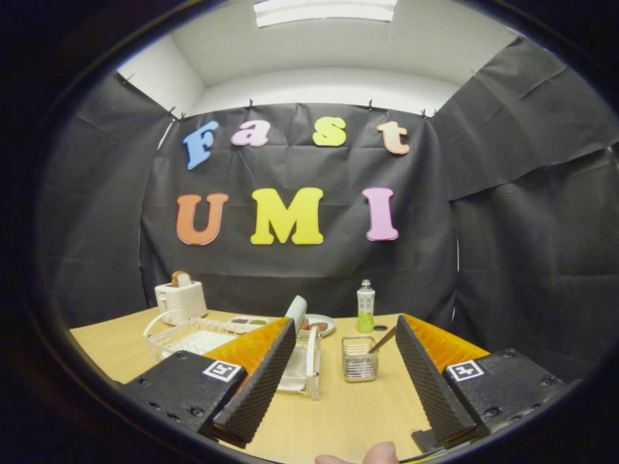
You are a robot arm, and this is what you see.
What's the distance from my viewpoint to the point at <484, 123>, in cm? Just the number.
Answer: 54.5
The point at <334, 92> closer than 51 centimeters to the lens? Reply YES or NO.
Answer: NO
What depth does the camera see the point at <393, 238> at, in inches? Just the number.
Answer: 36.8
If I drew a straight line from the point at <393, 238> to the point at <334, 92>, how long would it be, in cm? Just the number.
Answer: 121.6
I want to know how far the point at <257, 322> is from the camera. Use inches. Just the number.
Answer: 27.6
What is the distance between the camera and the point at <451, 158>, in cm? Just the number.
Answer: 87.1
